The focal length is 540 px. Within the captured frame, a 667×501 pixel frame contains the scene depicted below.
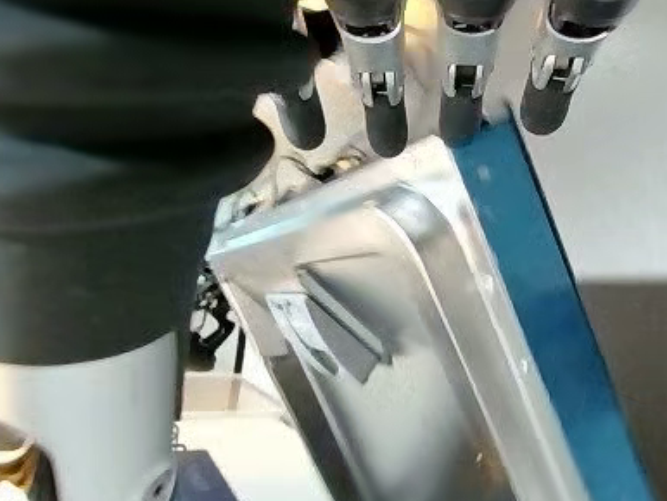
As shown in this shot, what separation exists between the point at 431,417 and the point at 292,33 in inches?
8.46

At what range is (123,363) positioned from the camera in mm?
88

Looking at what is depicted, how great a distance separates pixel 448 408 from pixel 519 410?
88mm

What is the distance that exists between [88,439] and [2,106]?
0.065m

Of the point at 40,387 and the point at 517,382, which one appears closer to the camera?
the point at 40,387

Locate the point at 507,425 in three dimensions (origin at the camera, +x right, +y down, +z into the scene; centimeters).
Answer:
(4.9, 5.0, 14.7)

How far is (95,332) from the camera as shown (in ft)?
0.268

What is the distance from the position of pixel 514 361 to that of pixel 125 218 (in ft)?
0.361

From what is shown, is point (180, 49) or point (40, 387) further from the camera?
point (40, 387)

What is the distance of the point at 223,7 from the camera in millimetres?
57

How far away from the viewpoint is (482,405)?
0.153 metres

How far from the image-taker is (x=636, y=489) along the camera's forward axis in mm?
150

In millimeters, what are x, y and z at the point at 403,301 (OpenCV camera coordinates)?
(29, 21, 223)

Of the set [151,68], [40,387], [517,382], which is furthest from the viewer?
[517,382]

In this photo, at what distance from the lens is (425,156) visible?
0.151 m

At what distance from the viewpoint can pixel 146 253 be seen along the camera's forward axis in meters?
0.074

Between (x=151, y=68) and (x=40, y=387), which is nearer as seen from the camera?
(x=151, y=68)

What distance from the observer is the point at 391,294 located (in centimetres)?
23.0

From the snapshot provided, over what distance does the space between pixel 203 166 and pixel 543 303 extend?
11.2 cm

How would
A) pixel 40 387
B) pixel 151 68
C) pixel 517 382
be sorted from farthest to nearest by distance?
pixel 517 382 → pixel 40 387 → pixel 151 68

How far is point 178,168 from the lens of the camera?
64 millimetres

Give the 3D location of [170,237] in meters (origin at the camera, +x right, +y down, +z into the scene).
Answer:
(-0.021, -0.001, 0.075)
